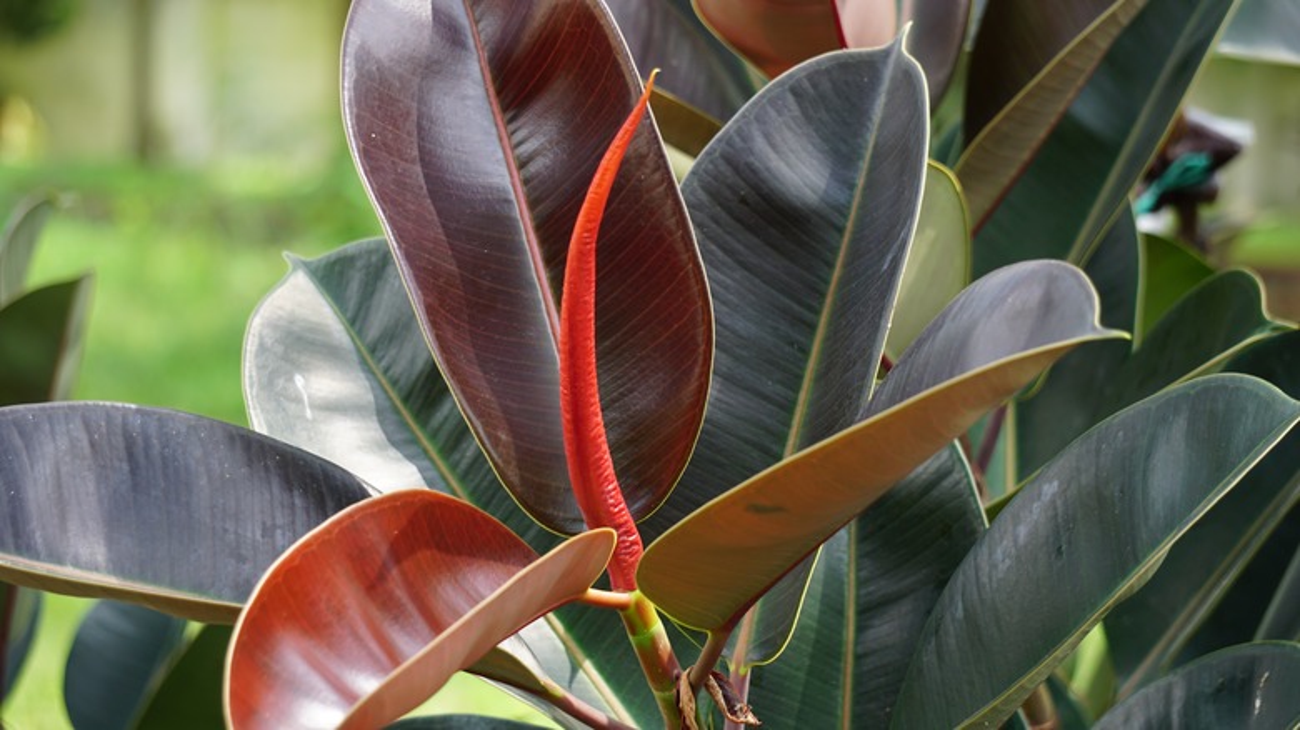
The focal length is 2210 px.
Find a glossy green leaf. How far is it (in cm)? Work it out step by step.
Position in the image: (804, 264)
Edge pixels: (739, 659), (854, 54)
Size in the image = sqrt((854 - 739)^2 + (659 - 54)^2) = 616 px
Physical size ≈ 19.2 cm
Depth = focal length * physical size / size in the image = 2210 * 19.2 / 616 = 68.9 cm
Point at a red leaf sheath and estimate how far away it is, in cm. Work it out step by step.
Position in the image: (585, 374)
Edge pixels: (615, 589), (650, 74)
Size in the image = sqrt((650 - 615)^2 + (589 - 74)^2) = 516 px
Physical size ≈ 14.0 cm
Depth = focal length * physical size / size in the image = 2210 * 14.0 / 516 = 60.0 cm
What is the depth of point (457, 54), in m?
0.679
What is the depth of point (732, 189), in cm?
69.5
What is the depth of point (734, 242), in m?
0.696
